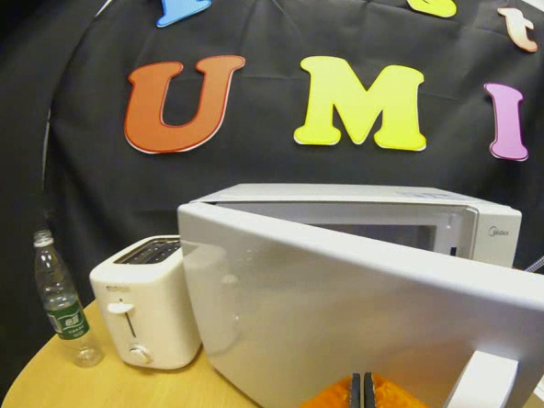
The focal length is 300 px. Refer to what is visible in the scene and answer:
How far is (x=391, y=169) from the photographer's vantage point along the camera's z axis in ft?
2.282

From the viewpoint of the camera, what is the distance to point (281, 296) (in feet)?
0.563

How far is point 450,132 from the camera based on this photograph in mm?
681

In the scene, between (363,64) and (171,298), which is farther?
(363,64)

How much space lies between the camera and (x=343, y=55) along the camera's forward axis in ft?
2.253

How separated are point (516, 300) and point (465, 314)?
0.023 m

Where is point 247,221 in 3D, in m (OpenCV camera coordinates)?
(-0.017, 0.013, 0.200)

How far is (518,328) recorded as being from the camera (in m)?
0.073

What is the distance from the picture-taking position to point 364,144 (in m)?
0.695

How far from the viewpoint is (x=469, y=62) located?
67.1cm

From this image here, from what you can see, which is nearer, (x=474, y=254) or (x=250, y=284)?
(x=250, y=284)

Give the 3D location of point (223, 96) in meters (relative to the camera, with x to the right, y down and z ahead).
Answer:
(-0.136, -0.298, 0.678)

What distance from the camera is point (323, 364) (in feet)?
0.505

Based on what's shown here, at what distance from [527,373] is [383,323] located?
0.075 metres

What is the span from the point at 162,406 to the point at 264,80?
29.29 inches

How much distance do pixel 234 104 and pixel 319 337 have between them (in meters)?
0.654

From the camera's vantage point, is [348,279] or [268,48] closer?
[348,279]
